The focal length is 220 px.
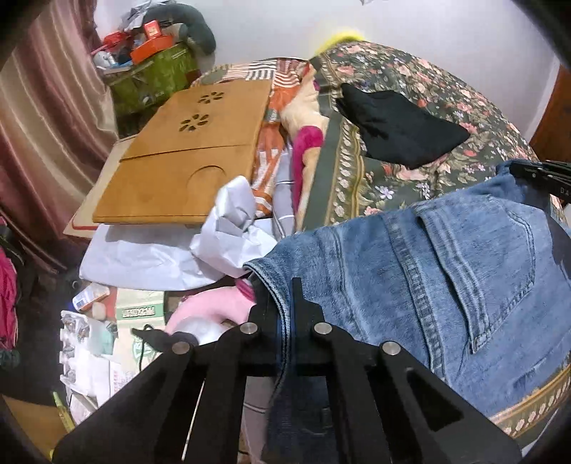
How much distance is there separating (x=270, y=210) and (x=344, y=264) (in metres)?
0.24

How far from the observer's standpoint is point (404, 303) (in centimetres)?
11.8

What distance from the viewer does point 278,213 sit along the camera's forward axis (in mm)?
319

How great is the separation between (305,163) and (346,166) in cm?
5.4

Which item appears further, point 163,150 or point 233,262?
point 163,150

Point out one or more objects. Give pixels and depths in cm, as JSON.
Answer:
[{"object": "wooden lap tray", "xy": [186, 157], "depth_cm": 36.8}, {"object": "floral cover", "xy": [410, 79], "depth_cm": 43.7}]

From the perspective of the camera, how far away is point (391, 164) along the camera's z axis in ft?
0.94

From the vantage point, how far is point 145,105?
0.97 metres

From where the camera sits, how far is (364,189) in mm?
251

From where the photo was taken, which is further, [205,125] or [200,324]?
[205,125]

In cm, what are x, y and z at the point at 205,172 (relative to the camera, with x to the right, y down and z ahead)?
(-13.8, -9.9, 34.6)

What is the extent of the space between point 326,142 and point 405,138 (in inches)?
5.99

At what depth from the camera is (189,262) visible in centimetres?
34.6

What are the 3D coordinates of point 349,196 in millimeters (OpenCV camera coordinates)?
(70, -37, 234)

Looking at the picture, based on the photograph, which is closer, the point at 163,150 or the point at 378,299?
the point at 378,299

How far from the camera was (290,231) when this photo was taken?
0.927ft

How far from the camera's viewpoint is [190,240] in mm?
368

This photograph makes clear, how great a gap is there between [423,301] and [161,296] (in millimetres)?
374
